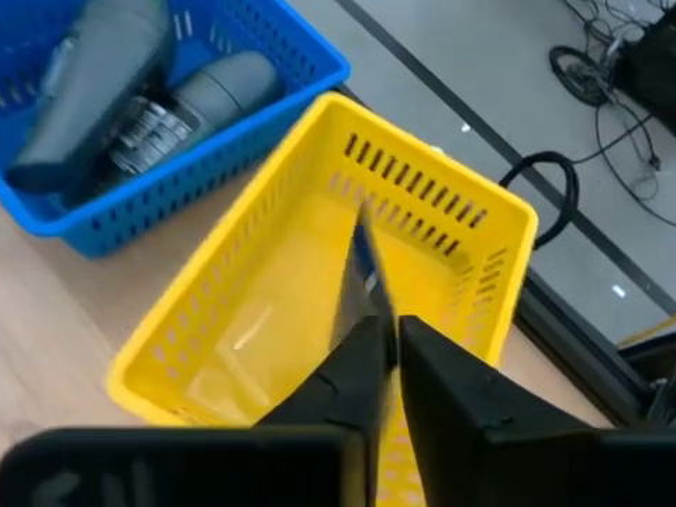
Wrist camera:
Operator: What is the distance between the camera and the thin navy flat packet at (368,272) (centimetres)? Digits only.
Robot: 11.3
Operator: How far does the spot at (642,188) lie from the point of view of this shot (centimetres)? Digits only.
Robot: 167.1
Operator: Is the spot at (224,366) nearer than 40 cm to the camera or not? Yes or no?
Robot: Yes.
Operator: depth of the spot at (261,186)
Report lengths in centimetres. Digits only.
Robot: 17.4
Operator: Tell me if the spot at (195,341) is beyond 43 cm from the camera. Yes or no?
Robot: No.
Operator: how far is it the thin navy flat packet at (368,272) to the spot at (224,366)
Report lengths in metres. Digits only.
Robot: 0.111
